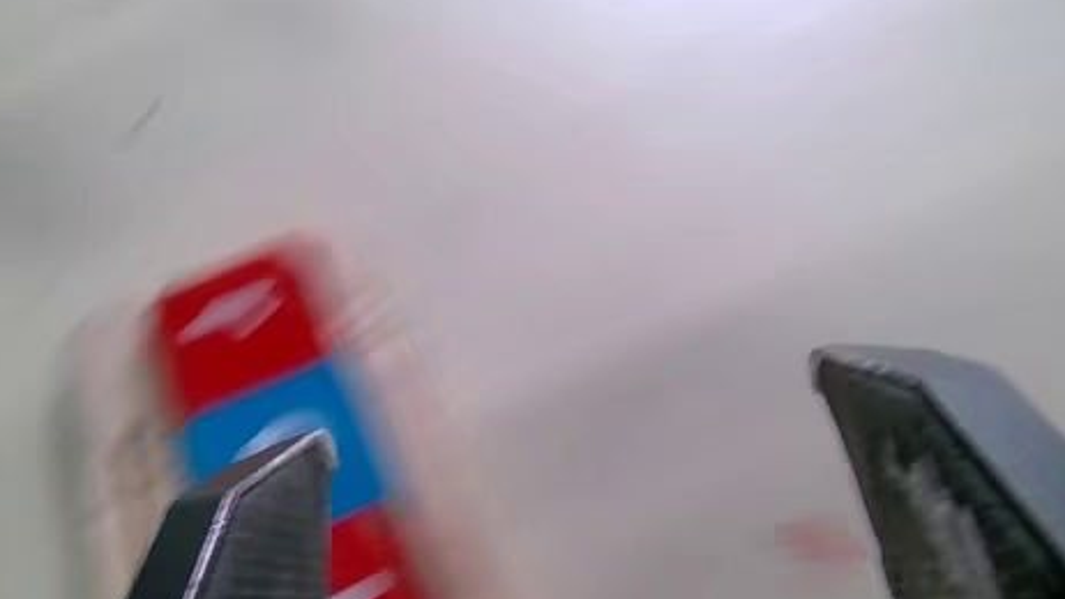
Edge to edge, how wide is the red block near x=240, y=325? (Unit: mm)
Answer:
29
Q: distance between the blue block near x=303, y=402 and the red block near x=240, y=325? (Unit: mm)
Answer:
20
